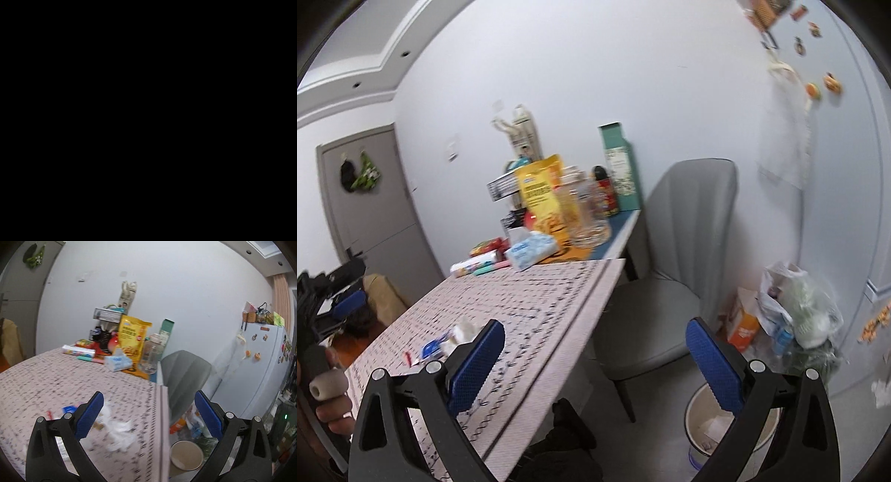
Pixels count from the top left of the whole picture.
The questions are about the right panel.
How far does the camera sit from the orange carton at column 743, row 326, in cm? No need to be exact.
79 centimetres.
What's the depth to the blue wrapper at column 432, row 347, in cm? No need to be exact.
33 centimetres.
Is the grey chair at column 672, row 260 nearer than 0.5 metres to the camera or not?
No.
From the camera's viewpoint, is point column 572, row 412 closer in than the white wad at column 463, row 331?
No.
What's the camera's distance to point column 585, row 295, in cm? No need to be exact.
42 centimetres.
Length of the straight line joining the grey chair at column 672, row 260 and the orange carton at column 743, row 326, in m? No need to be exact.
0.44 metres.
